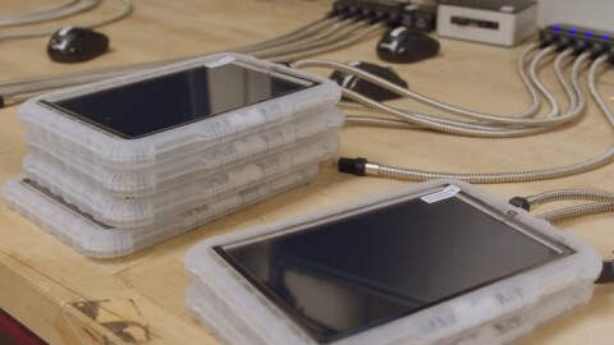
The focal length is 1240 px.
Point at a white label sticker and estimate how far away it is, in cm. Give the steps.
Position in the image: (441, 194)
Edge pixels: (422, 199), (459, 188)
Size in the image = √((459 - 422)² + (199 - 188)²) = 39 px
Physical size ≈ 2.8 cm
Depth = focal length × physical size / size in the image = 1240 × 2.8 / 39 = 89.0 cm
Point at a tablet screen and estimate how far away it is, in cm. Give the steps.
Position in the image: (177, 99)
Edge pixels: (44, 104), (315, 83)
Size in the image = √((315 - 44)² + (104 - 83)²) = 272 px
Physical size ≈ 20.9 cm
Depth = focal length × physical size / size in the image = 1240 × 20.9 / 272 = 95.3 cm
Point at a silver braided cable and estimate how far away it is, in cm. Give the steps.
Position in the image: (436, 102)
Edge pixels: (293, 64), (574, 118)
Size in the image = √((574 - 293)² + (118 - 64)²) = 286 px
Physical size ≈ 25.3 cm
Depth = focal length × physical size / size in the image = 1240 × 25.3 / 286 = 109.7 cm
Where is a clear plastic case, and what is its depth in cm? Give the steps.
Position in the image: (174, 136)
Edge pixels: (31, 136), (338, 95)
Size in the image = √((338 - 31)² + (136 - 95)²) = 310 px
Physical size ≈ 22.4 cm
Depth = focal length × physical size / size in the image = 1240 × 22.4 / 310 = 89.6 cm
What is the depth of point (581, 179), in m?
1.005
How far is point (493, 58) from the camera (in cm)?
134.1
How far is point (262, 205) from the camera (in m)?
0.953
